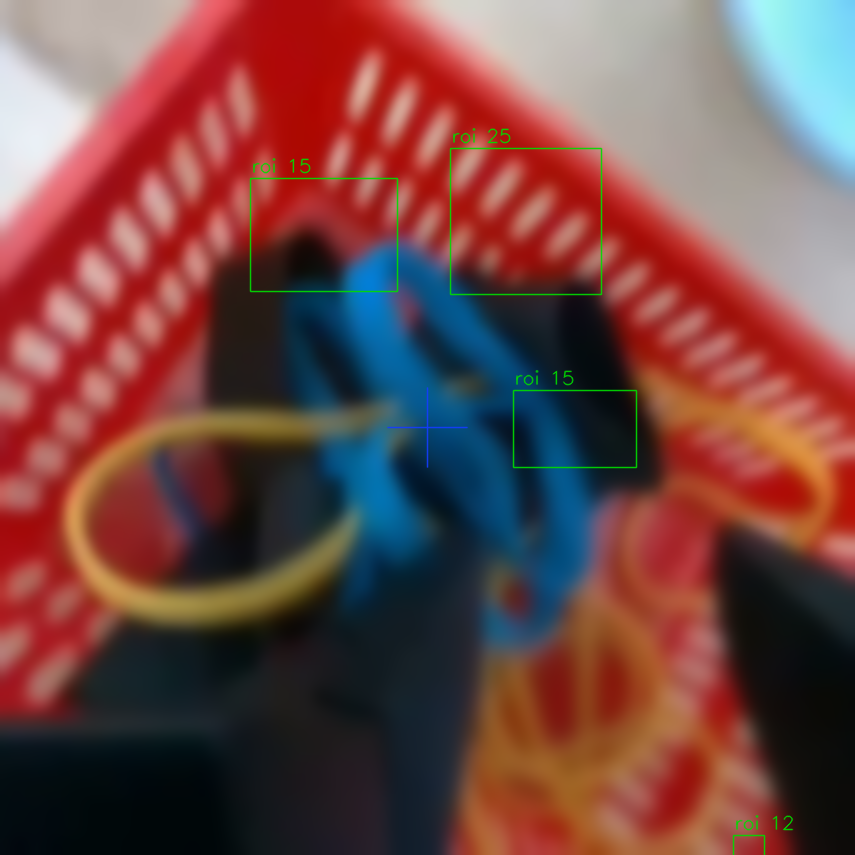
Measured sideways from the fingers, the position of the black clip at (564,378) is 0.2 inches to the left.
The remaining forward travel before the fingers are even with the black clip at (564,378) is 1.2 inches.
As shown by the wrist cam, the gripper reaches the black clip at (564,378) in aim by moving up.
